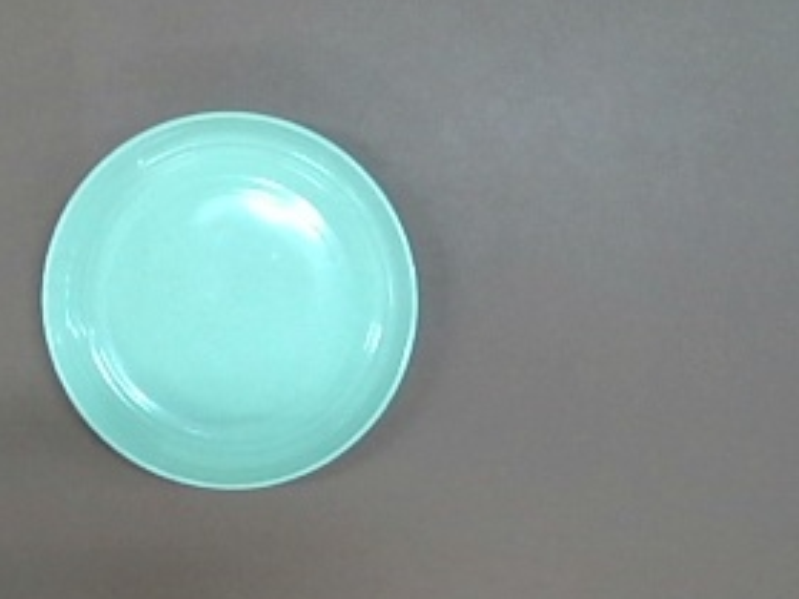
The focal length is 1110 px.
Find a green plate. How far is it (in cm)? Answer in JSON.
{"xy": [227, 285], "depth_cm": 60.5}
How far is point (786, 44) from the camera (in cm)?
58.2
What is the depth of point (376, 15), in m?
0.582
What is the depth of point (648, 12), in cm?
58.0
